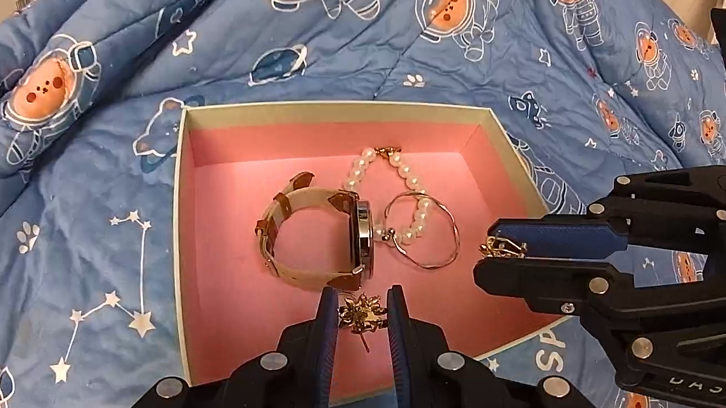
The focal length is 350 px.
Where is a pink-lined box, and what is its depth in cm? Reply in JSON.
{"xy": [238, 154], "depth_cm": 20.1}
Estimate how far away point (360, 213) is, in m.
0.165
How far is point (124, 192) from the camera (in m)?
0.167
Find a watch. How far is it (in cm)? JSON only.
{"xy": [297, 195], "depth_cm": 18.7}
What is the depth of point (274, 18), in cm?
22.3
